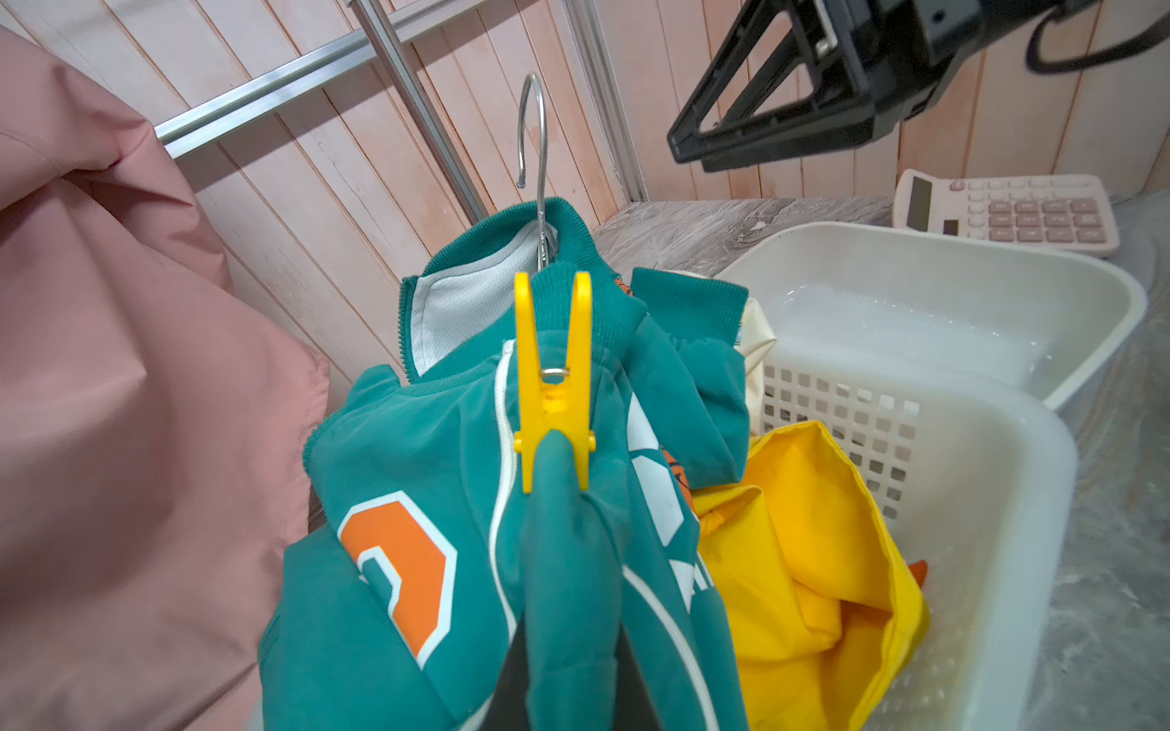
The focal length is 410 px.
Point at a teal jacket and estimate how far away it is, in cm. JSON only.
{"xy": [445, 554], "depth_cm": 12.2}
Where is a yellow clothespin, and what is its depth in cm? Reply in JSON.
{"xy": [554, 404], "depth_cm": 9.7}
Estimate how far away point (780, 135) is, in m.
0.166
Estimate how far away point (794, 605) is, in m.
0.187
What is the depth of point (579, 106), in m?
0.742
